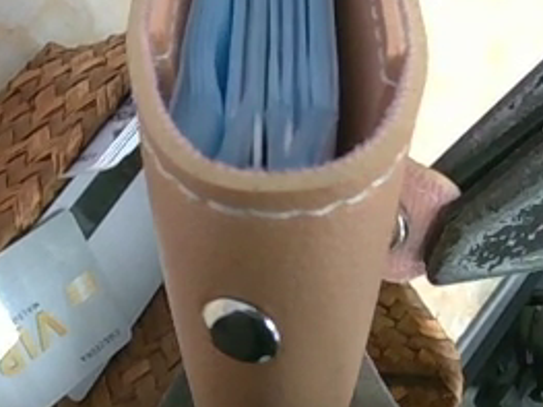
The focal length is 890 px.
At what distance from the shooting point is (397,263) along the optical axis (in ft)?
0.427

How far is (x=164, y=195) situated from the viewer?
66mm

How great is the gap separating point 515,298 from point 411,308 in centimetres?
21.6

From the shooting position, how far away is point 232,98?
7.6cm

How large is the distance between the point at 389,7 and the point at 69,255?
0.810 feet

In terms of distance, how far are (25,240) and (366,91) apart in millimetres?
236

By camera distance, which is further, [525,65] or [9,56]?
[525,65]

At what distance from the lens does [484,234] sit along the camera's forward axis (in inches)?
4.88

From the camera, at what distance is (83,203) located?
313 millimetres

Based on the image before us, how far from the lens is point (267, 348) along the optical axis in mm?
73

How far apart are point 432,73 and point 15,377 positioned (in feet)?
0.959

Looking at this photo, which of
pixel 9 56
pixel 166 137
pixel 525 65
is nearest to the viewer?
pixel 166 137

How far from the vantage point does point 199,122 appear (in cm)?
7.3

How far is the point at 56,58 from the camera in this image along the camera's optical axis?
289 mm

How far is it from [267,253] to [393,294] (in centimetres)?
27.3

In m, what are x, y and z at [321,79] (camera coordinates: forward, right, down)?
(0.078, 0.004, -0.011)

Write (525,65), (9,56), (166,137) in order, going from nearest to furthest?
(166,137) → (9,56) → (525,65)

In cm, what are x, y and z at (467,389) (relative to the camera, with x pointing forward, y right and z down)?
(48.2, 10.7, 10.1)

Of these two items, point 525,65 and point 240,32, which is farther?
point 525,65

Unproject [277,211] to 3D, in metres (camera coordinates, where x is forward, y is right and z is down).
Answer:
(0.062, 0.000, 0.001)

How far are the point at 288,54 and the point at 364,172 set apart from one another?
0.069 ft

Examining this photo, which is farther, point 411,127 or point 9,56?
point 9,56

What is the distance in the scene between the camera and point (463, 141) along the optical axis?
0.128 meters
